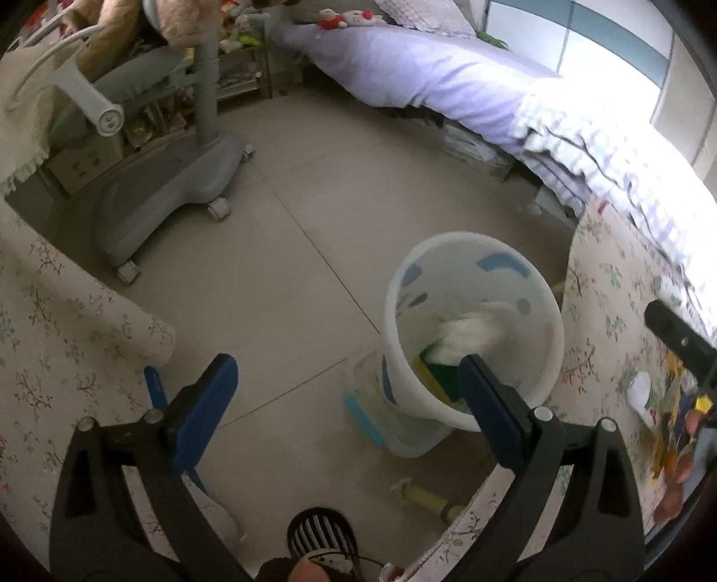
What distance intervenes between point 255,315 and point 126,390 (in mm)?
301

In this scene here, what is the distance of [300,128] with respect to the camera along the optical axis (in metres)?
0.958

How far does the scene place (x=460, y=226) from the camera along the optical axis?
688mm

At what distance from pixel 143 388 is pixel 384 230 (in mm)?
631

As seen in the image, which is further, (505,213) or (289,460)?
(505,213)

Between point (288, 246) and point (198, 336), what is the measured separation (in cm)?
29.0

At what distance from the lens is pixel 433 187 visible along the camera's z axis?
768 millimetres

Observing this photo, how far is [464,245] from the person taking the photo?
0.258m

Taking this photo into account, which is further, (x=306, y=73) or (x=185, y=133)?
(x=306, y=73)

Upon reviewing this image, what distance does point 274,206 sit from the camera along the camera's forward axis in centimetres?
70.8

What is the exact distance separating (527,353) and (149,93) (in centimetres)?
85.6

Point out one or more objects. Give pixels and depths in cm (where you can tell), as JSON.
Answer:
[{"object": "clear box", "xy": [393, 425]}, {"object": "flowered table", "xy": [600, 314]}, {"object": "white plastic bin", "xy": [545, 294], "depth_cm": 22.6}, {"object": "grey wheeled chair", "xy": [175, 179], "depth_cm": 61.7}, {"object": "yellow-green sponge", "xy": [437, 373], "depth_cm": 32.5}]

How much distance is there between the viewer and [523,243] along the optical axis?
667 mm

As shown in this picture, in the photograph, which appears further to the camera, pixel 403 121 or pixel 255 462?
pixel 403 121

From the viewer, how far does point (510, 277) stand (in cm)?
26.1

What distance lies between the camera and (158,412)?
6.4 centimetres

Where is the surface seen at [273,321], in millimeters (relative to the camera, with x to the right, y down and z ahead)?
(-148, 79, 535)

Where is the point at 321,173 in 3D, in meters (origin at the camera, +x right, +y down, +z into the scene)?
(-0.078, -0.328, 0.788)
